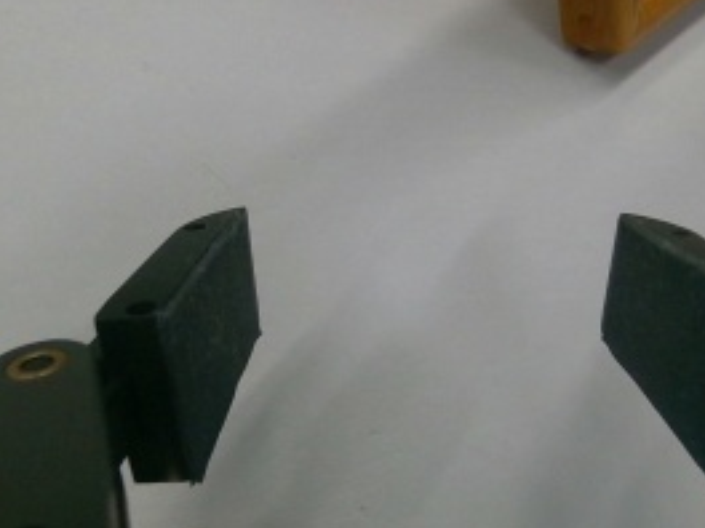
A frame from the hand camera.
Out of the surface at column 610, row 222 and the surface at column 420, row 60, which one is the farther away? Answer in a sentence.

Of the two, the surface at column 610, row 222 and the surface at column 420, row 60, the farther is the surface at column 420, row 60.

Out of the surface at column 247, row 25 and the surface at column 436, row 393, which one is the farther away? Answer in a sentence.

Of the two, the surface at column 247, row 25 and the surface at column 436, row 393, the farther is the surface at column 247, row 25.

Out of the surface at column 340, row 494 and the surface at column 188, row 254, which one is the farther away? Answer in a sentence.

Of the two, the surface at column 340, row 494 and the surface at column 188, row 254, the farther is the surface at column 340, row 494.

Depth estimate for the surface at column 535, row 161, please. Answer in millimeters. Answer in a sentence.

In this image, the depth of the surface at column 535, row 161 is roughly 158mm.

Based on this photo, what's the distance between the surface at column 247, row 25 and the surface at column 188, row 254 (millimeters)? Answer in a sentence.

As the crow flies, the surface at column 247, row 25 to the surface at column 188, row 254 is 122mm.

